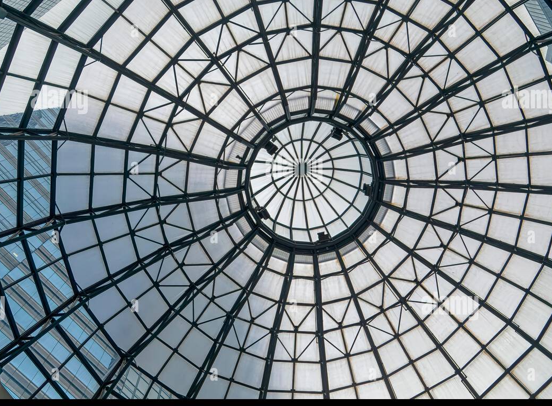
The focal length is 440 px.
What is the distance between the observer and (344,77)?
89.2 feet

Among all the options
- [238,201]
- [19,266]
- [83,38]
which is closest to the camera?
[83,38]

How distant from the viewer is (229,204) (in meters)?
29.8

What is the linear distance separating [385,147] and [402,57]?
6.09 m

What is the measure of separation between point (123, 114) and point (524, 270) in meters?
25.6

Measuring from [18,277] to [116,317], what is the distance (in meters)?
5.80

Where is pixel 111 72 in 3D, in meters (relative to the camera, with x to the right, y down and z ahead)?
(-8.43, -6.69, 22.68)

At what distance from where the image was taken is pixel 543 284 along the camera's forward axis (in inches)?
1029

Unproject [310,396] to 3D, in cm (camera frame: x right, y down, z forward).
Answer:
(237, 1330, 3031)

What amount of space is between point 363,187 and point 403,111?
574cm

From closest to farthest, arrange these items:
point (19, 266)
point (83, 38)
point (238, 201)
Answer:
point (83, 38) < point (19, 266) < point (238, 201)

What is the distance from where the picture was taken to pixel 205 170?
93.7ft

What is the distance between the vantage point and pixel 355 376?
30.4 meters

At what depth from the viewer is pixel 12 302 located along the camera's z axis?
936 inches

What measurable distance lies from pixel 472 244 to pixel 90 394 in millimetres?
24951

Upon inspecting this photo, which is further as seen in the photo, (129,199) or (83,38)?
(129,199)

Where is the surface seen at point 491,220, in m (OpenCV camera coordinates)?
(13.85, 1.13, 27.54)

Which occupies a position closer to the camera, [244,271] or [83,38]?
[83,38]

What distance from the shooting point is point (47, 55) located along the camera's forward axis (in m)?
20.2

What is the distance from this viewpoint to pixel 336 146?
30.3 m

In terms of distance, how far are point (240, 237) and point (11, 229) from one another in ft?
43.9

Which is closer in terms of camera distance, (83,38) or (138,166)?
(83,38)

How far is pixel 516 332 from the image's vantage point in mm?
26942
